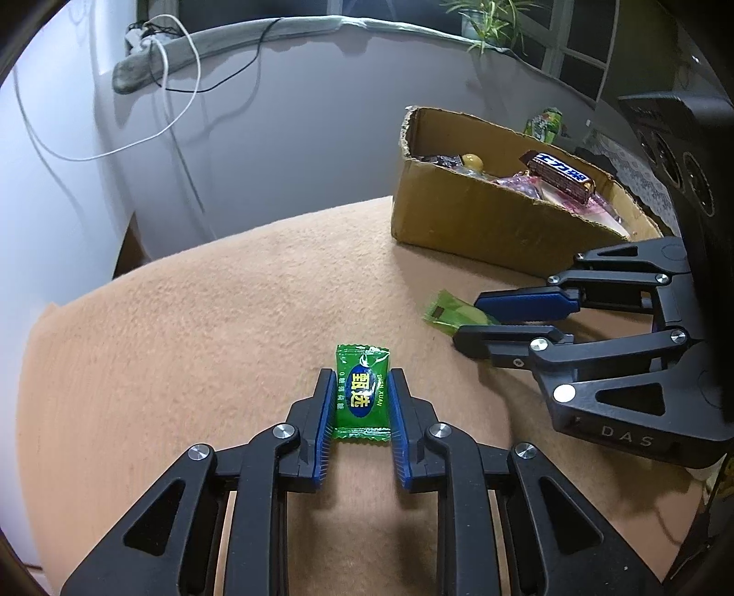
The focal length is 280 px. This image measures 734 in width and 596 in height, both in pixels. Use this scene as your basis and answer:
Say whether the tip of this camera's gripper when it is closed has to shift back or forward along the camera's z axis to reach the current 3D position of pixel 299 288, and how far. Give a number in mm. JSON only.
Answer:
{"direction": "forward", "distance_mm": 26}

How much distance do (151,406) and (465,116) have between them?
1.141 feet

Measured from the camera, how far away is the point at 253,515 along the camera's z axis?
45 mm

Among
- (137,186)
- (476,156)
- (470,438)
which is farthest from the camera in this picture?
(137,186)

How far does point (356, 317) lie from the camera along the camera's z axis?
0.484 ft

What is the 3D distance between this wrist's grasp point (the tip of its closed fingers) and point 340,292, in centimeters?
5.1

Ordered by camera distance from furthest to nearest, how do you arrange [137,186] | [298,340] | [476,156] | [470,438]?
[137,186]
[476,156]
[298,340]
[470,438]

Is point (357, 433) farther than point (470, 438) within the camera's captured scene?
Yes

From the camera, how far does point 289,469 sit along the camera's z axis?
67 millimetres

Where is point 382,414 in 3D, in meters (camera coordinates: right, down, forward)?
(0.009, 0.047, 0.113)

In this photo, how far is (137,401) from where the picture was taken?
0.345 feet

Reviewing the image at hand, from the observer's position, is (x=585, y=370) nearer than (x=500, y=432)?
Yes

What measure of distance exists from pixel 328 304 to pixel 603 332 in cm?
20.1

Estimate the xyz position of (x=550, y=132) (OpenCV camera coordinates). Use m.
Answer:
(0.583, -0.534, 0.606)

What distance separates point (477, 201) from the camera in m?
0.14

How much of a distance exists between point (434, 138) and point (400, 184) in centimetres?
15.7

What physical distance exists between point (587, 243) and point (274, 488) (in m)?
0.20

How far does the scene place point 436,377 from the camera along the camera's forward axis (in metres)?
0.13

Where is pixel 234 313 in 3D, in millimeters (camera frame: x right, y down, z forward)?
(-70, 5, 143)

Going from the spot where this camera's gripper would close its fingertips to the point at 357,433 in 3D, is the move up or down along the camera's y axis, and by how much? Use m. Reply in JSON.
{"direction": "down", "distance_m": 0.019}

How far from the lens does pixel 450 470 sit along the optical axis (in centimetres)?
6.2

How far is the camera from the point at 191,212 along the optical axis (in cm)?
50.9

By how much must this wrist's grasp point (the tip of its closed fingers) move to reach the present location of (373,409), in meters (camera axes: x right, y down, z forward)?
(0.005, 0.009, -0.018)

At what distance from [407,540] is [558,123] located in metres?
1.04

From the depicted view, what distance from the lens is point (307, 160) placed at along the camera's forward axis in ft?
1.79

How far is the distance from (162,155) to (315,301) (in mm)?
517

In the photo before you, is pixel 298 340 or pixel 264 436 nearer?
pixel 264 436
